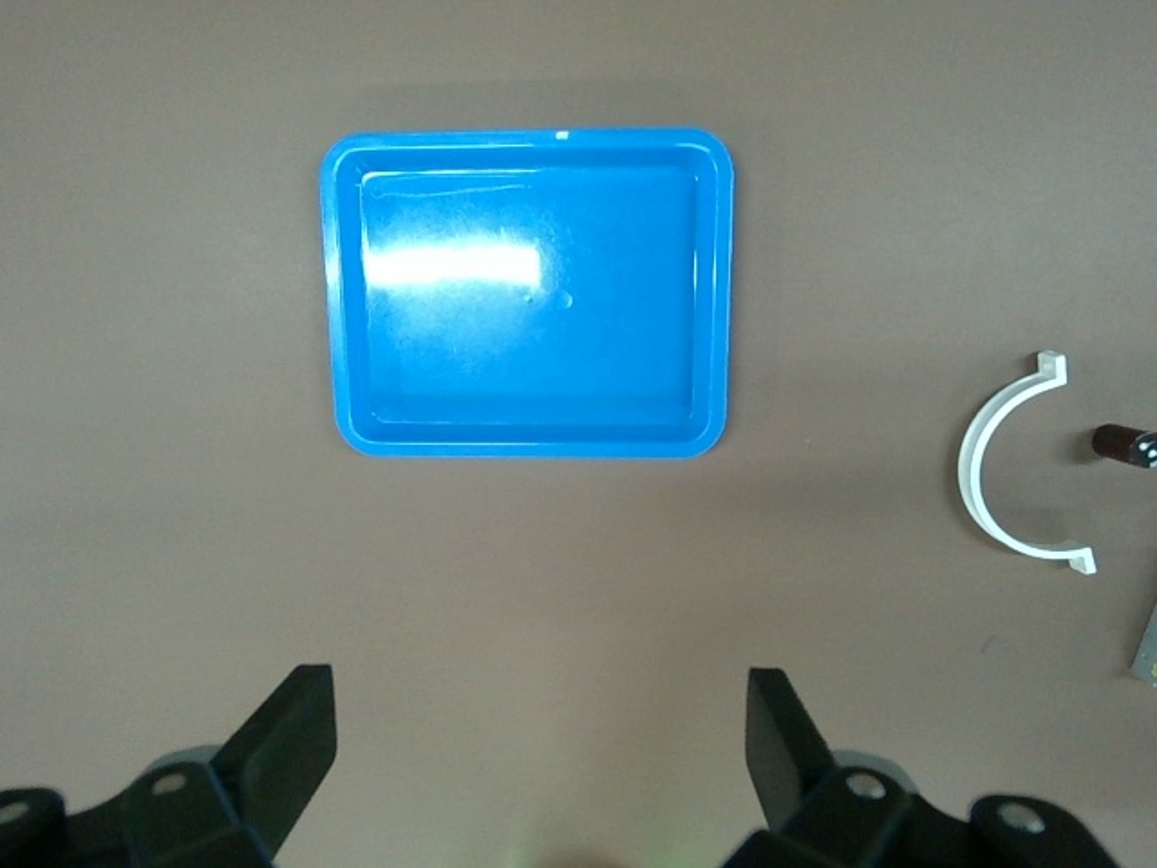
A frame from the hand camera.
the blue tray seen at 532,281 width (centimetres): 33.1
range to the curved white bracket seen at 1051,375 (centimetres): 57.7
